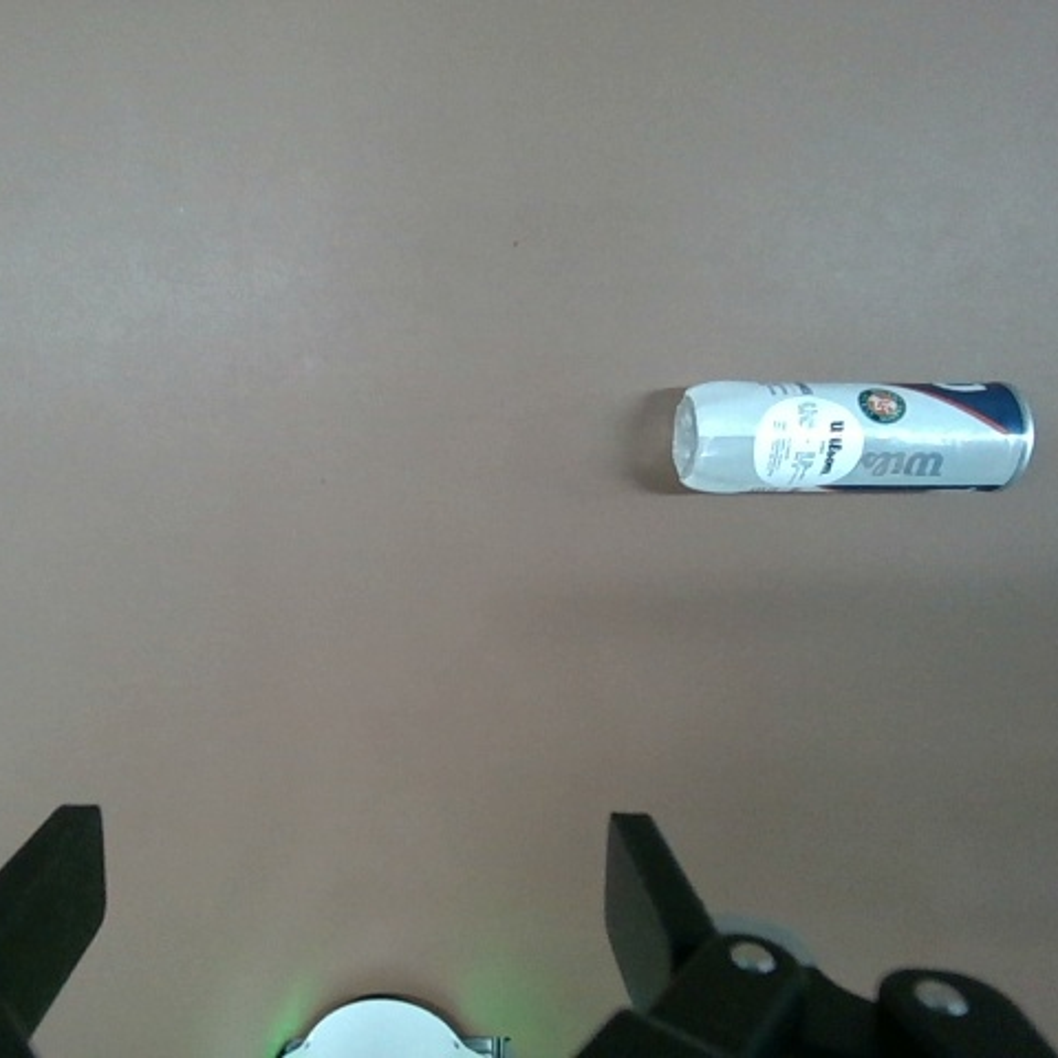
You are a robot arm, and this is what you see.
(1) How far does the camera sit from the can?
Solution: around 21.5 inches
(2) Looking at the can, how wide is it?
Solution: around 2.7 inches
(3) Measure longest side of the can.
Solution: around 8.8 inches
